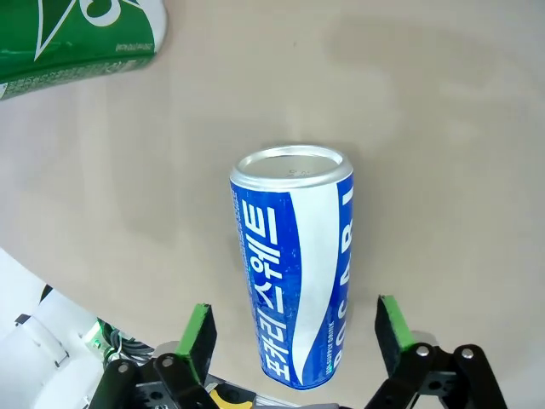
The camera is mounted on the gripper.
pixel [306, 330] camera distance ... 0.138 m.
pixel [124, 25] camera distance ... 0.114 m.
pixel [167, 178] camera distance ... 0.186 m.
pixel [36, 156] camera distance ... 0.225 m.
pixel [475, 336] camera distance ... 0.167 m.
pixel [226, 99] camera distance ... 0.152 m.
